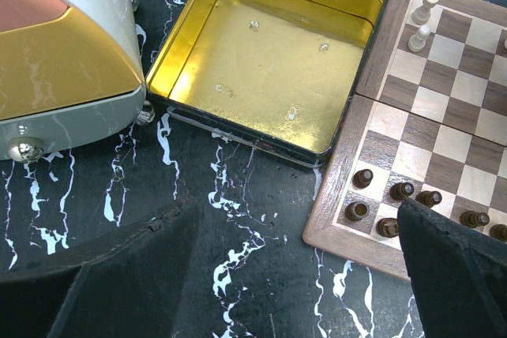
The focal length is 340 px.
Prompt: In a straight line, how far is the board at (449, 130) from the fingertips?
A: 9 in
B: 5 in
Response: A: 9 in

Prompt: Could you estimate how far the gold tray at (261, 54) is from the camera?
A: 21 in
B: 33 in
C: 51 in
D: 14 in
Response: D: 14 in

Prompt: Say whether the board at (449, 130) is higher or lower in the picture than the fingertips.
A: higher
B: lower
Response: A: higher

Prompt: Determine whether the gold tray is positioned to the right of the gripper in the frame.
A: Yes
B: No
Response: B: No

